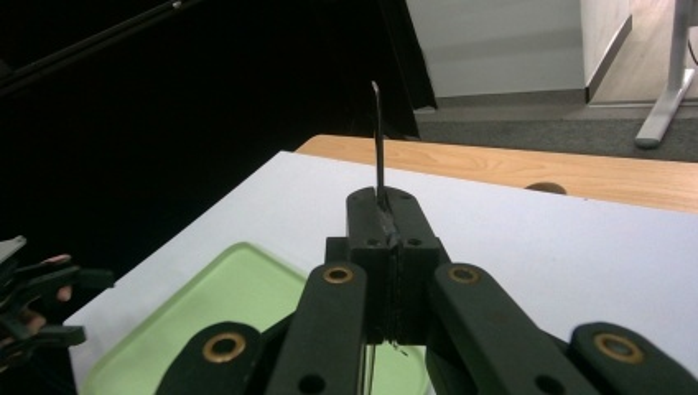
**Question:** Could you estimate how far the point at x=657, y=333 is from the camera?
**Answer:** approx. 25.5 cm

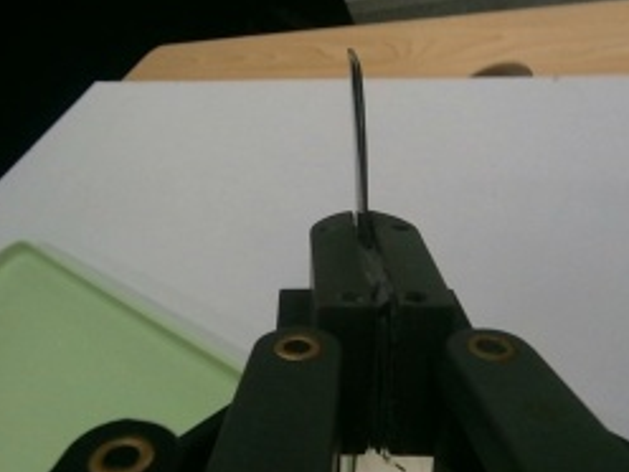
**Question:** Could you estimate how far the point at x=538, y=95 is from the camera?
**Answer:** approx. 30.7 cm

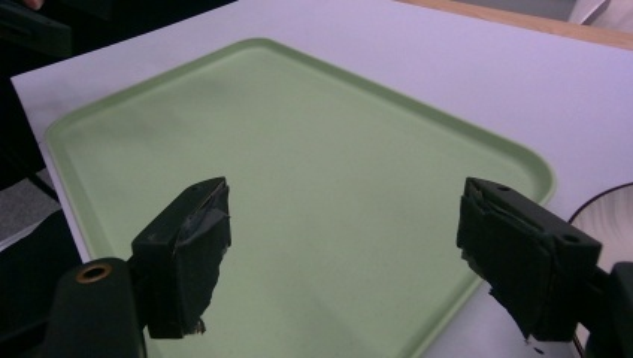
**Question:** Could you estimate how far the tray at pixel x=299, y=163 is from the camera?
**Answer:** approx. 26.4 cm

